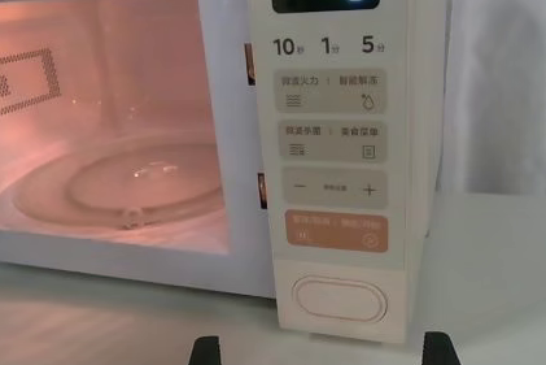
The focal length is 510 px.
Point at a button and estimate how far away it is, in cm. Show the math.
Location: (339, 300)
Edge pixels: (291, 293), (387, 305)
Apparent span = sqrt((387 - 291)**2 + (305 - 293)**2) = 97 px
True span ~ 5.8 cm
Distance from the camera = focal length * true span / apparent span = 510 * 5.8 / 97 = 30.5 cm
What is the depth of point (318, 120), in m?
0.266
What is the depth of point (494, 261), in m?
0.410
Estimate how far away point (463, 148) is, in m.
0.600
